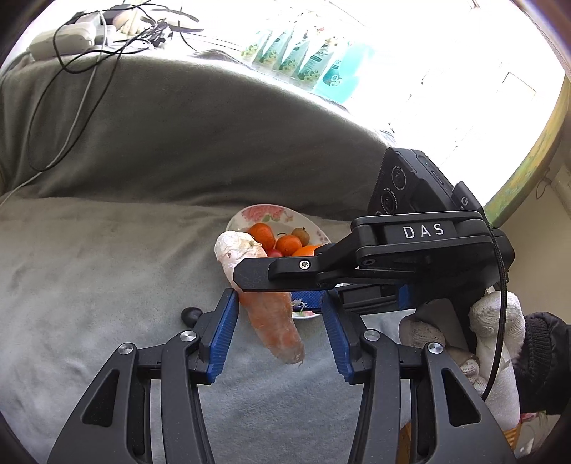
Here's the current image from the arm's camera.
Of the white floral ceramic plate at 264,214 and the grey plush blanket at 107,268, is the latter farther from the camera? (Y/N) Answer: N
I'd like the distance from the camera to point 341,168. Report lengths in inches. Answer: 14.6 in from the camera.
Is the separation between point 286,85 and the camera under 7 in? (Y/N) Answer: N
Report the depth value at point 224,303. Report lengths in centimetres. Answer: 10.1 cm from the camera.
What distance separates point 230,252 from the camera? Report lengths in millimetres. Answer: About 124 mm.
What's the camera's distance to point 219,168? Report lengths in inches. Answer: About 12.0 in.
